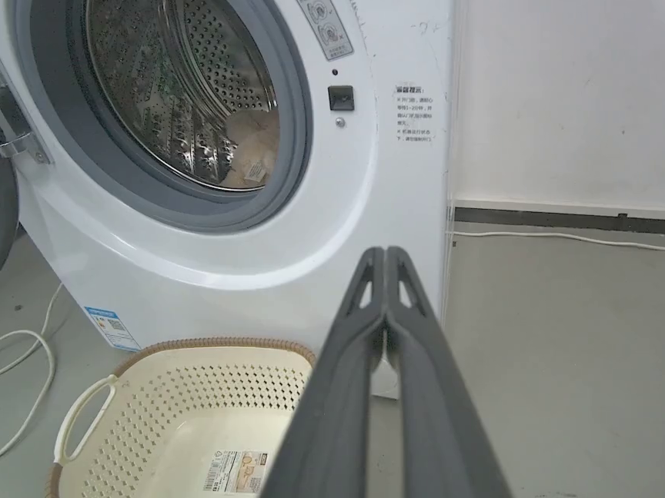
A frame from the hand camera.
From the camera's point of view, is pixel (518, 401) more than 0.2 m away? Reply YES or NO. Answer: YES
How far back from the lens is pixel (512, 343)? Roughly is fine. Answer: 65 cm
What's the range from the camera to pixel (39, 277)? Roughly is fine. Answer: 103 cm
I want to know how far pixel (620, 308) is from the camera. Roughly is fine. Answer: 66 cm
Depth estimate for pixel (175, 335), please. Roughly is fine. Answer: 64 cm
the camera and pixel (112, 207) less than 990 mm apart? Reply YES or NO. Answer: YES
